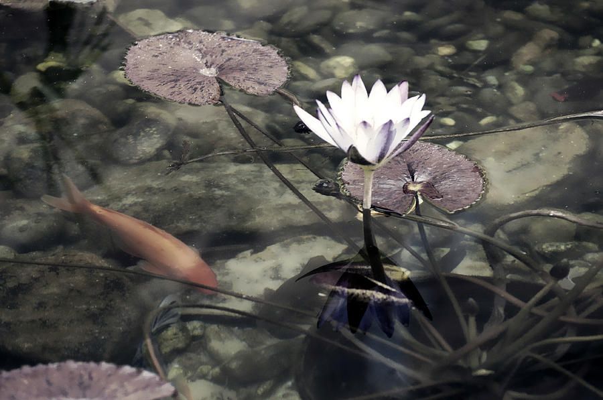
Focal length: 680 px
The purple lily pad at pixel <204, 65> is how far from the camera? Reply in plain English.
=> It's about 1.114 m away.
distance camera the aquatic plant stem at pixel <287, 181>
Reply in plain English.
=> Maybe 0.993 m.
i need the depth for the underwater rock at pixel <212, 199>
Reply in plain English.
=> Somewhere near 1.013 m.
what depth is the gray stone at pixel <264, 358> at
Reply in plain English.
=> Around 0.841 m.
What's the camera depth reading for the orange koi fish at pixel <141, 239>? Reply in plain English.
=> About 0.933 m.
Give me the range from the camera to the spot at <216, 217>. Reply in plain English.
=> Close to 0.988 m.
